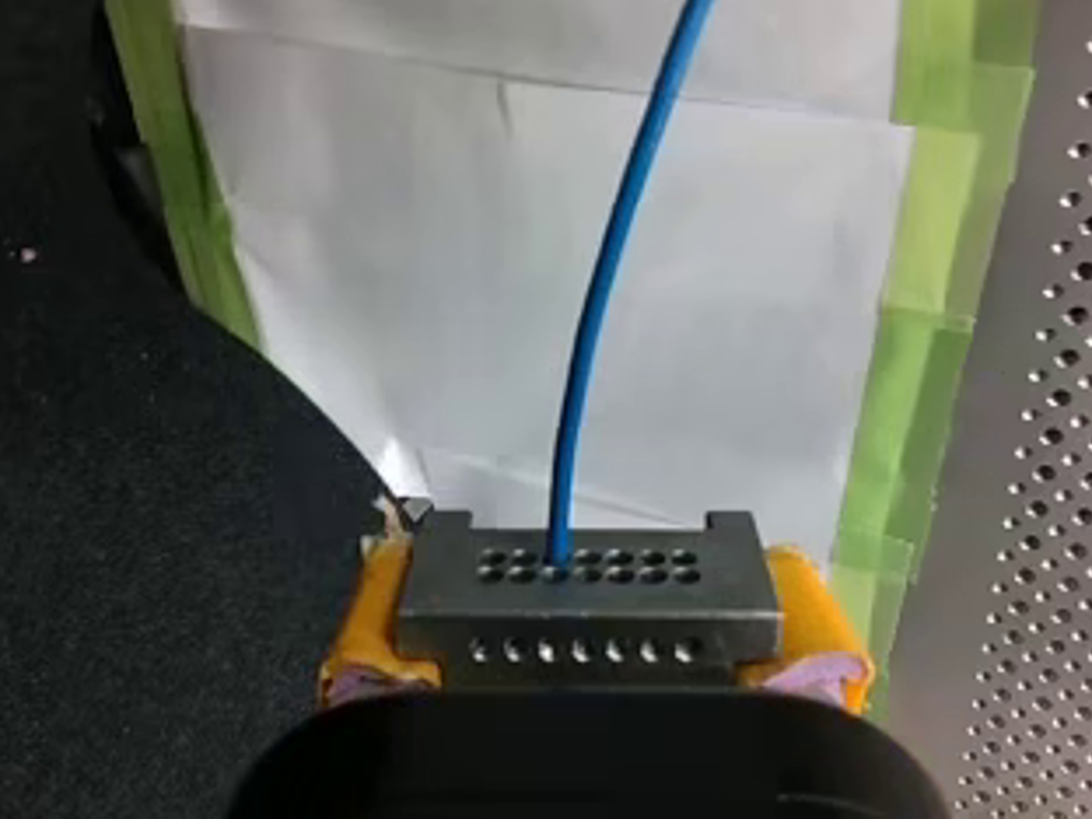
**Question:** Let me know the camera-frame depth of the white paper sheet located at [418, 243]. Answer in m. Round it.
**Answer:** 0.58 m.

